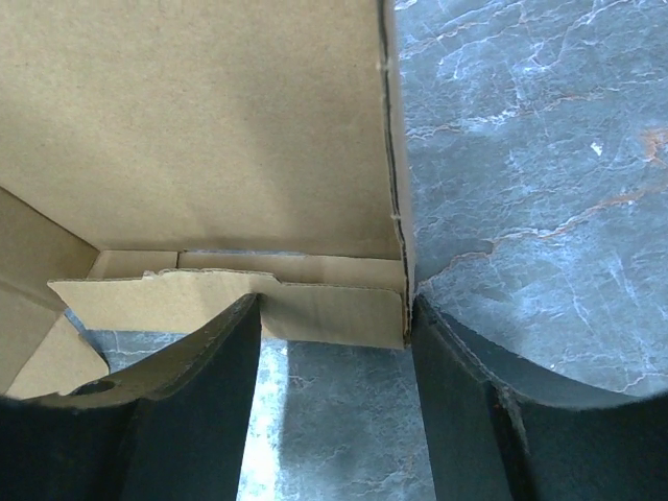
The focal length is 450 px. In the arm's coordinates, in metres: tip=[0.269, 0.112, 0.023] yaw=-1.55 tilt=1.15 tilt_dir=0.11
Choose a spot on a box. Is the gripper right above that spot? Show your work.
Box: pixel (151, 148)
Spot straight below the gripper: (334, 302)
Error right in the image ≈ -0.038 m
Error up in the image ≈ 0.036 m
Image right, in the arm's axes = (cos(yaw), sin(yaw)) = (cos(-1.55), sin(-1.55)) = (0.021, -1.000)
Image up, in the arm's axes = (-sin(yaw), cos(yaw)) = (1.000, 0.021)
Move = error right * image right + error up * image up = -0.038 * (0.021, -1.000) + 0.036 * (1.000, 0.021) = (0.035, 0.039) m
Goal = tip + move = (0.269, 0.112) + (0.035, 0.039) = (0.304, 0.151) m
Distance to move = sqrt(0.035^2 + 0.039^2) = 0.052 m
Lined up (within 0.02 m)? 0.052 >= 0.02, so no
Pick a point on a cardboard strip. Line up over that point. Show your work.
Cardboard strip: pixel (170, 302)
Spot straight below the gripper: (334, 302)
Error right in the image ≈ -0.060 m
Error up in the image ≈ 0.002 m
Image right, in the arm's axes = (cos(yaw), sin(yaw)) = (cos(-1.55), sin(-1.55)) = (0.021, -1.000)
Image up, in the arm's axes = (-sin(yaw), cos(yaw)) = (1.000, 0.021)
Move = error right * image right + error up * image up = -0.060 * (0.021, -1.000) + 0.002 * (1.000, 0.021) = (0.001, 0.060) m
Goal = tip + move = (0.269, 0.112) + (0.001, 0.060) = (0.270, 0.172) m
Distance to move = sqrt(0.001^2 + 0.060^2) = 0.060 m
Lined up already (within 0.02 m)? 0.060 >= 0.02, so no
